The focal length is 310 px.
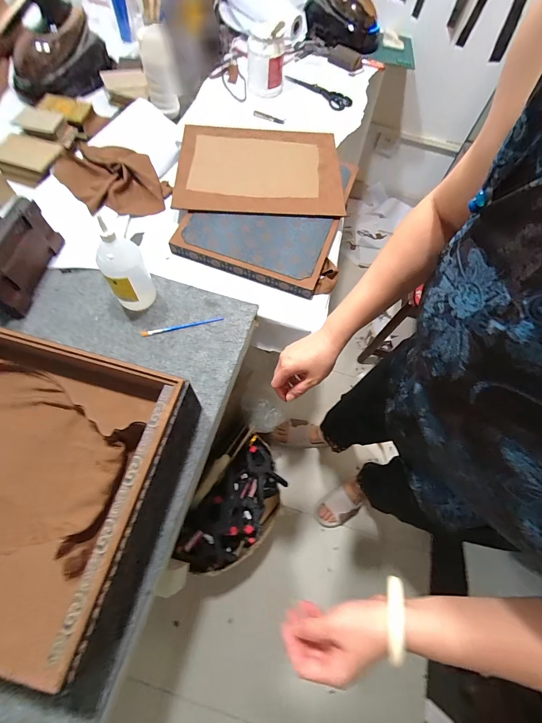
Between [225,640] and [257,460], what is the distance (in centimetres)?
61.9

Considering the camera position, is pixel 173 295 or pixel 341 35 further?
pixel 341 35

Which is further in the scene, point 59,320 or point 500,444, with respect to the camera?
point 59,320

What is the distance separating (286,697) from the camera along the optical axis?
998 millimetres

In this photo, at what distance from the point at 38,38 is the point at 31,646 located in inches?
62.96

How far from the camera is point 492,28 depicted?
4.508 ft

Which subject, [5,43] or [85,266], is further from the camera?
[5,43]

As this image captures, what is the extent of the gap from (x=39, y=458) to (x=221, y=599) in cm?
92.1

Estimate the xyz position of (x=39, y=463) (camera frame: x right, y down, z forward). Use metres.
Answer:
(-0.350, 0.154, 0.469)

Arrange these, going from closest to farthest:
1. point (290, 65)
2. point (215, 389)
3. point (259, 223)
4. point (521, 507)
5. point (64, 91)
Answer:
1. point (521, 507)
2. point (215, 389)
3. point (259, 223)
4. point (64, 91)
5. point (290, 65)

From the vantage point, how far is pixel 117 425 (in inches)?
18.32

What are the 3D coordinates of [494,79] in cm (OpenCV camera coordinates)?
(119.7, -151.4, 166.9)

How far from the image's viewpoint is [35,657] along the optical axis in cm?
32.8

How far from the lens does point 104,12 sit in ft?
5.565

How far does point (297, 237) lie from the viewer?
73.8 cm

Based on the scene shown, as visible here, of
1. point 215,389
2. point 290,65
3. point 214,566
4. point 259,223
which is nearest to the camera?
point 215,389

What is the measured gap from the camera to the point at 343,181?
0.839m

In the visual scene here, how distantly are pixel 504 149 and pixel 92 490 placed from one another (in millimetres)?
589

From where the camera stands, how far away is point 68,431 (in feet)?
1.622

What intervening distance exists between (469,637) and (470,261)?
35.0cm

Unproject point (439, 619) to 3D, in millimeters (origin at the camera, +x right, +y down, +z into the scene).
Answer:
(173, 264, 318)

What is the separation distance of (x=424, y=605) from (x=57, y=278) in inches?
33.50

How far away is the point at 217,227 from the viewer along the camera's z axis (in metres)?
0.738
